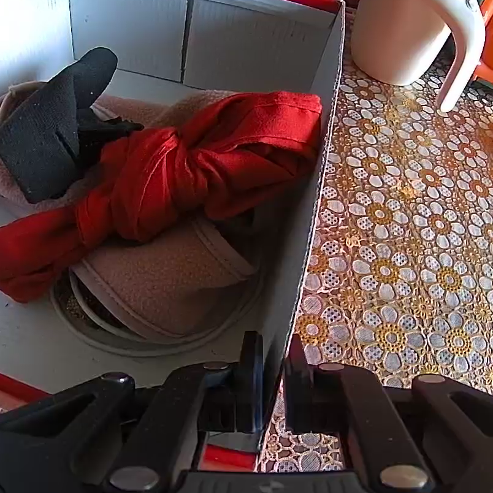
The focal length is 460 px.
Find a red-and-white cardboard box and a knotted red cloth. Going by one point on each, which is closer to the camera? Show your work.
Red-and-white cardboard box: at (91, 5), depth ≈ 30.2 cm
Knotted red cloth: at (244, 146), depth ≈ 19.3 cm
Depths: 19.3 < 30.2
Closer to the camera: knotted red cloth
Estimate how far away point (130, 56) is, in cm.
33.8
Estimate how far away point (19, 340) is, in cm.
21.9
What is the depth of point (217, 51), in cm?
32.2
